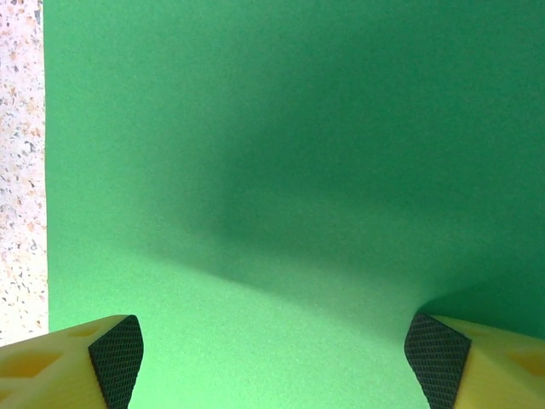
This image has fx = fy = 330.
<question>How far away is the green paper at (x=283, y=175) from the hand's fingertips?</question>
<answer>0.044m</answer>
